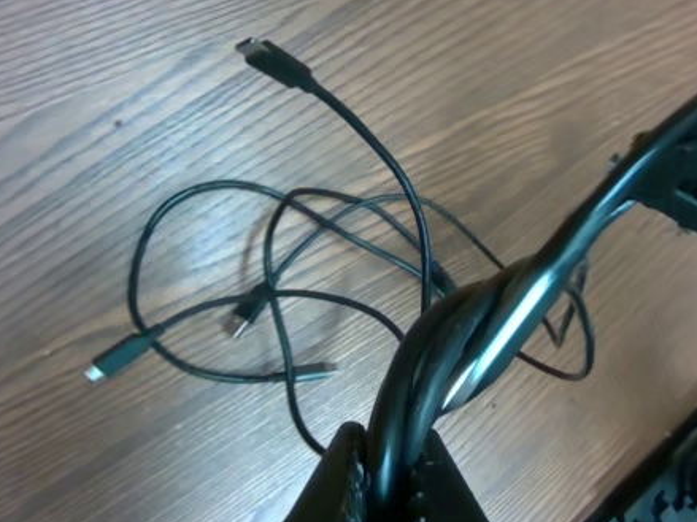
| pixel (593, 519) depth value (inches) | 17.5 |
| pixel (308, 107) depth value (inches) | 14.3 |
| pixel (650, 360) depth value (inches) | 18.5 |
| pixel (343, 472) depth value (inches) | 2.9 |
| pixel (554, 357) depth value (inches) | 17.0 |
